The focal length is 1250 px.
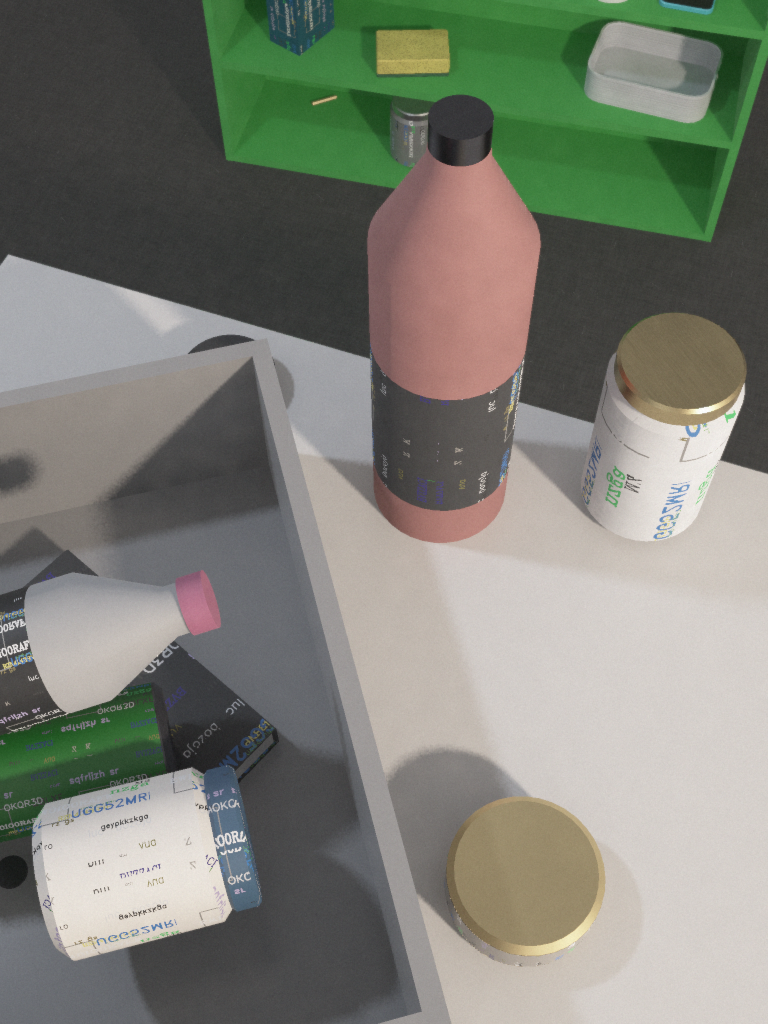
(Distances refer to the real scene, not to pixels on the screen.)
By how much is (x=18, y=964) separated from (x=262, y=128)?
5.823 ft

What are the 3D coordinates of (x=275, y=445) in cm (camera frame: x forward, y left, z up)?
(70.5, 6.1, 3.8)

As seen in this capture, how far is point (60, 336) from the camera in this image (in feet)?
2.958

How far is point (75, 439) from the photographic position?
0.762 m

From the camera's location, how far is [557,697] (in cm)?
75.3

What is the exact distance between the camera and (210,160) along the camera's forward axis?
7.116 feet

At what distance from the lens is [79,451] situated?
2.536 ft

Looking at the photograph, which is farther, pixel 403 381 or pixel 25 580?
pixel 25 580

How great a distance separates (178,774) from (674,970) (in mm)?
287

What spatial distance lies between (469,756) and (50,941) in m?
0.254

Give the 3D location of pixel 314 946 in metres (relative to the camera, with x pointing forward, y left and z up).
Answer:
(0.675, 0.038, -0.235)

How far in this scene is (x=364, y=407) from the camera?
86.7 centimetres

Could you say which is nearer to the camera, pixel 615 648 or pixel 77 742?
pixel 77 742

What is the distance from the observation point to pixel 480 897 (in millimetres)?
656

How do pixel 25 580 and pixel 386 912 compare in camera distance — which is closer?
pixel 386 912

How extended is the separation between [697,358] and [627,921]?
1.035 feet

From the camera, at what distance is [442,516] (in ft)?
2.563
